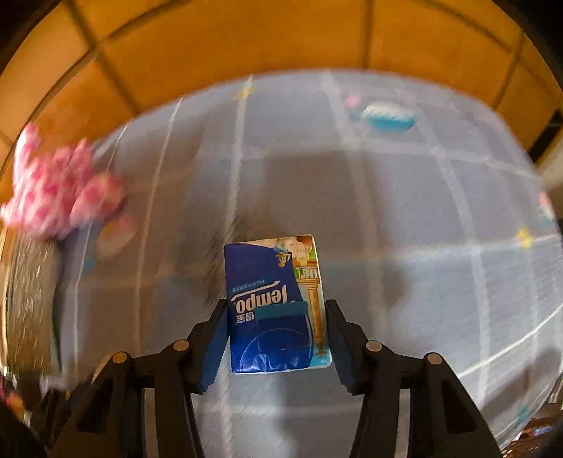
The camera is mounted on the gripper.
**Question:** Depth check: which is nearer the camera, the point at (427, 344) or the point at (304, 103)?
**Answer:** The point at (427, 344) is nearer the lens.

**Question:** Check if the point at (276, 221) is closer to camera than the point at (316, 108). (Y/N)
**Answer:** Y

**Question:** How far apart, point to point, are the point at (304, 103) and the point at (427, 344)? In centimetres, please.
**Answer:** Close to 24.7 cm.

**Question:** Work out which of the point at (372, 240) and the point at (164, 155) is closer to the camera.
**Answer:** The closer one is the point at (372, 240).

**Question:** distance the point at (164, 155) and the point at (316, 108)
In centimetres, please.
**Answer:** I get 17.0 cm.

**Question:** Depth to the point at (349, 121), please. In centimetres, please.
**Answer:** It's roughly 18.0 cm from the lens.

